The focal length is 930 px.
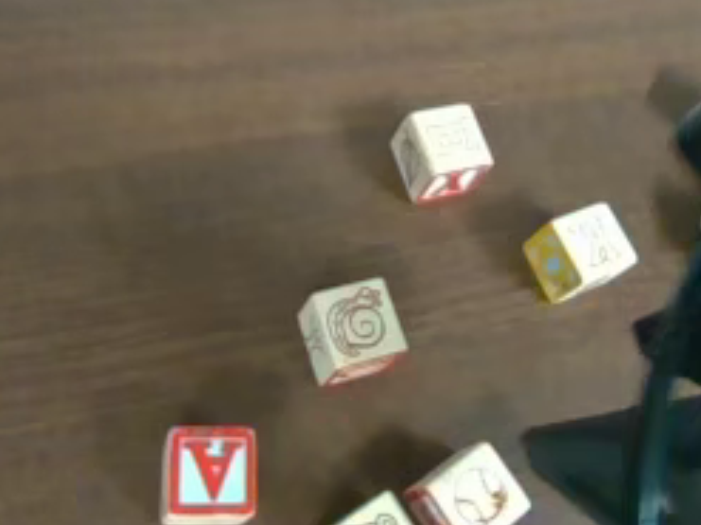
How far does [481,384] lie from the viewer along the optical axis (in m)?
0.392

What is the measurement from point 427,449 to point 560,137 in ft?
0.568

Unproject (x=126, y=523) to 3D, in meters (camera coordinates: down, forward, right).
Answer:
(0.094, 0.337, -0.081)

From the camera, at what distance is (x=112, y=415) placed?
1.147ft

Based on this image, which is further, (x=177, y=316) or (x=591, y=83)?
(x=591, y=83)

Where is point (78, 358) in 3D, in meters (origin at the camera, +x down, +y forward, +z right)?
(0.037, 0.354, -0.104)

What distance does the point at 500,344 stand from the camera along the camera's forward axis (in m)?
0.401

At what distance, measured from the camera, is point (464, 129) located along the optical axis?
0.401 metres

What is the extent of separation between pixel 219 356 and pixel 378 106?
143 mm

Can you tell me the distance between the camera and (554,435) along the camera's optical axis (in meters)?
0.263

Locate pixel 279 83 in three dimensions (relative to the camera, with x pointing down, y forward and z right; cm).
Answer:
(-8.3, 42.3, -3.3)

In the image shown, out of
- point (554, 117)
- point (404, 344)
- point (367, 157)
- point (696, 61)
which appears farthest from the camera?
point (696, 61)

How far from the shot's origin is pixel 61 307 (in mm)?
360

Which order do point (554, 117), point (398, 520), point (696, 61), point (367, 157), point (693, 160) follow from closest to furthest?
point (693, 160)
point (398, 520)
point (367, 157)
point (554, 117)
point (696, 61)

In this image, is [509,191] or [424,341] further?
[509,191]

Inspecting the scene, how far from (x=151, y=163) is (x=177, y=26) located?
72 millimetres

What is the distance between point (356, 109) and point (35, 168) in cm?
14.6

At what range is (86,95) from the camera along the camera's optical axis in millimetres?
397

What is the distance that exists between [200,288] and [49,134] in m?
0.092

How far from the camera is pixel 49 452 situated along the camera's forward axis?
340 millimetres

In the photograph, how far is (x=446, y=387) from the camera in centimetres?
38.8

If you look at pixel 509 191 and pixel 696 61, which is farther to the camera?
pixel 696 61

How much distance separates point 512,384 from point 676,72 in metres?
0.209
